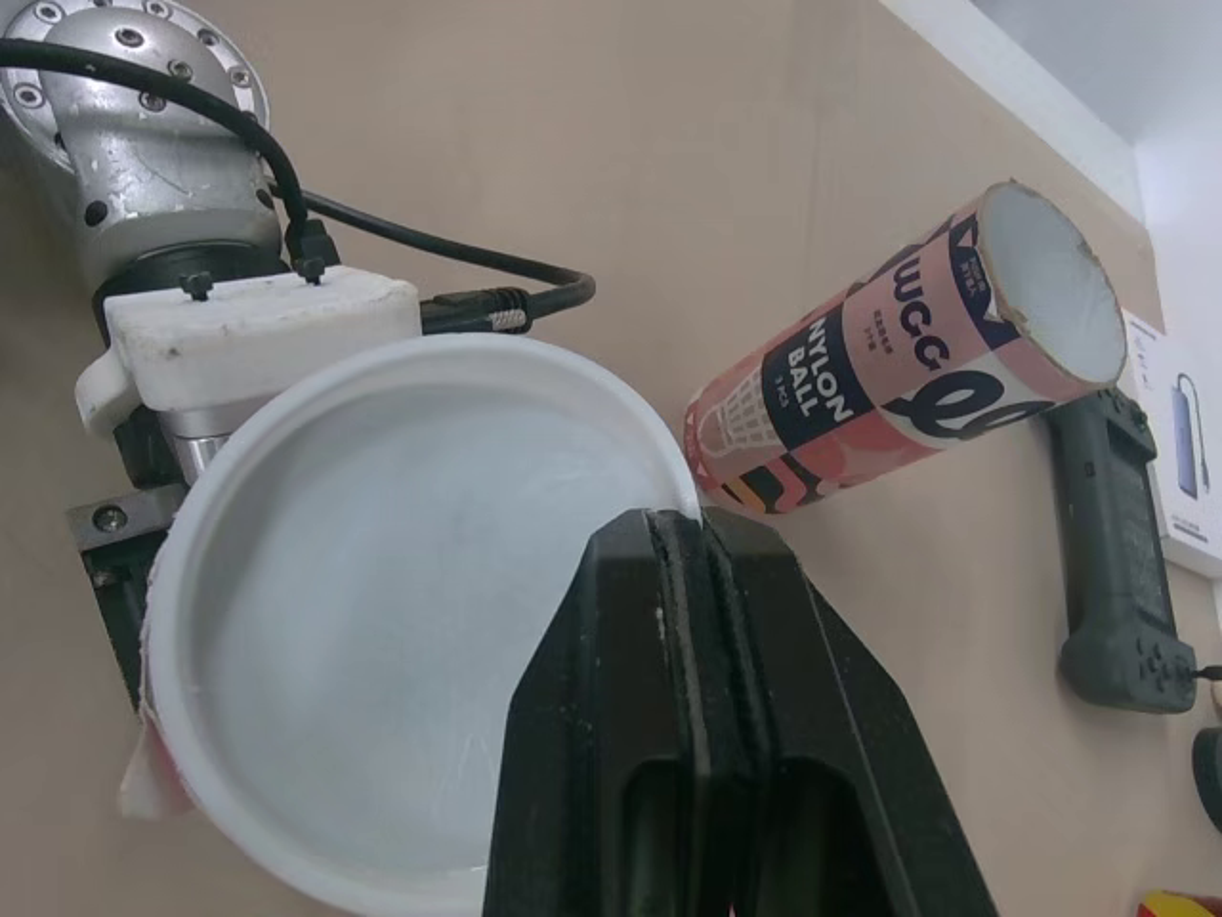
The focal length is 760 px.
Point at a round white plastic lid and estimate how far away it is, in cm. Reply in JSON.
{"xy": [367, 564], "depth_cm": 10.4}
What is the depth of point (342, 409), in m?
0.098
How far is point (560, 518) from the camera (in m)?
0.109
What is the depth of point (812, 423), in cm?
25.5
